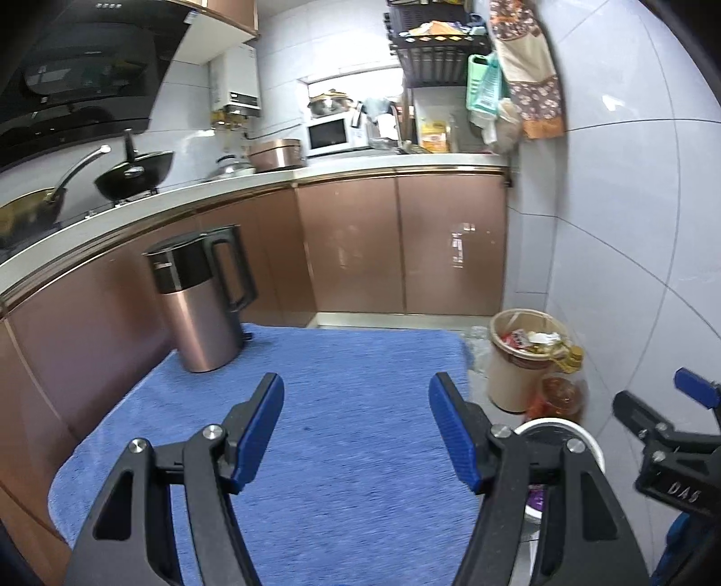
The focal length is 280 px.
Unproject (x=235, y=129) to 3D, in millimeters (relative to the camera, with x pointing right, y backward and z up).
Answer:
(-767, -1392, 1108)

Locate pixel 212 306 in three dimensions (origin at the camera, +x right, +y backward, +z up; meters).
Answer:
(-0.255, -0.445, -0.006)

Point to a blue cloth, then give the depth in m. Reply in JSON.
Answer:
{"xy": [352, 473], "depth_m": 0.261}

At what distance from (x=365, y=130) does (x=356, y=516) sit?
64.40 inches

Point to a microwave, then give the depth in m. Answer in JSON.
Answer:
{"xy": [331, 133], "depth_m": 1.478}

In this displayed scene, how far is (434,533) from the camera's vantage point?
0.18 m

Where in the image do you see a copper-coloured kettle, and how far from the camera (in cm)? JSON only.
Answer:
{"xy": [202, 298], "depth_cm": 42.8}

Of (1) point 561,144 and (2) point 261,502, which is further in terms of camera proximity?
(1) point 561,144

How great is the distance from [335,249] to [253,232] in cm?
43.8

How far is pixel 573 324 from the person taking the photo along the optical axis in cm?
66.5

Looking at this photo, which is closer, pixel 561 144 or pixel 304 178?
pixel 561 144

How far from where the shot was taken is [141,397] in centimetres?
38.2

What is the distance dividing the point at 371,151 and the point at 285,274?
91.9 cm

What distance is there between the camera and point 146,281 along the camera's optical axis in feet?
1.65

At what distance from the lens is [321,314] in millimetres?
1434

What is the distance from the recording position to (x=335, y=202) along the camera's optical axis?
3.765 feet

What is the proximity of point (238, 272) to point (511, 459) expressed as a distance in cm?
48.1

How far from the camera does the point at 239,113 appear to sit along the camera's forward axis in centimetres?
128.0

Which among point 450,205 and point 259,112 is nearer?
point 450,205

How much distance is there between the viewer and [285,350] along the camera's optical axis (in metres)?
0.50
